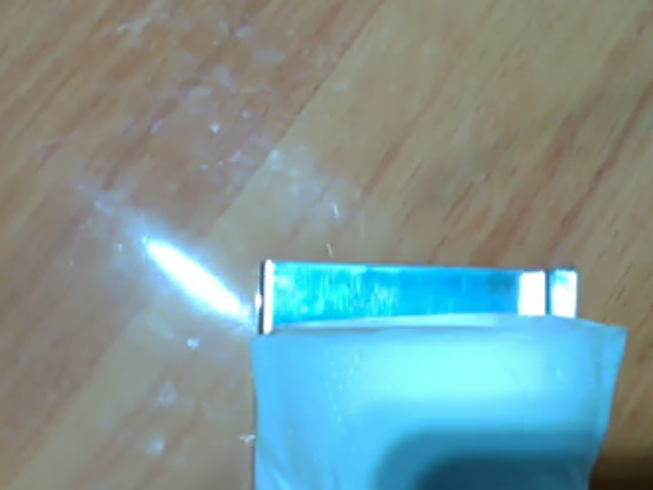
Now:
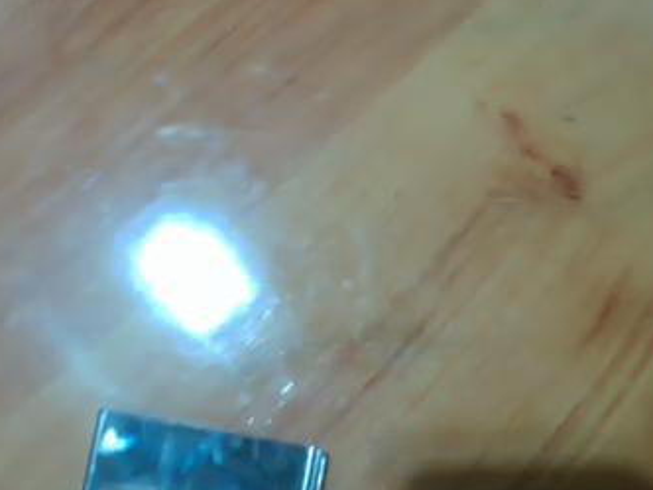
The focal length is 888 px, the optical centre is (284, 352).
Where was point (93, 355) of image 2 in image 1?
[236, 210]
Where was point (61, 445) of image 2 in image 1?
[220, 334]
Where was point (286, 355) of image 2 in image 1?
[480, 160]
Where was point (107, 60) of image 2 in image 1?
out of view
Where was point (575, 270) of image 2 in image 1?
out of view
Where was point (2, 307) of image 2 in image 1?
[108, 173]
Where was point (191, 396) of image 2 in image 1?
[373, 237]
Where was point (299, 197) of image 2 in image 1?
out of view
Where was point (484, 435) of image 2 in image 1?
out of view
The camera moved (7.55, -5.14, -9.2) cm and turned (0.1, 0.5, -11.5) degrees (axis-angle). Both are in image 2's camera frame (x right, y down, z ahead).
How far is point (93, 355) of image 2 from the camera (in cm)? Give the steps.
In image 1: (236, 210)
Lens distortion: small
Corrected for the turn = (236, 210) rotated by (-0.1, -0.5, 11.5) degrees = (257, 204)
Parallax in x = 257 − 93 = 164 px
Pixels from centre = 257 − 284 = -27 px
Depth = (focal length × move right − pixels from centre × move ahead) / parallax = (888 × 7.55 − (-27) × (-9.2)) / 164 = (6704.4 − 248.4) / 164 = 6456 / 164 = 39.4 cm
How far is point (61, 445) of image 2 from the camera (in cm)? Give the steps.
In image 1: (220, 334)
Lens distortion: small
Corrected for the turn = (220, 334) rotated by (-0.1, -0.5, 11.5) degrees = (217, 322)
Parallax in x = 217 − 61 = 156 px
Pixels from centre = 217 − 284 = -67 px
Depth = (focal length × move right − pixels from centre × move ahead) / parallax = (888 × 7.55 − (-67) × (-9.2)) / 156 = (6704.4 − 616.4) / 156 = 6088 / 156 = 39.0 cm
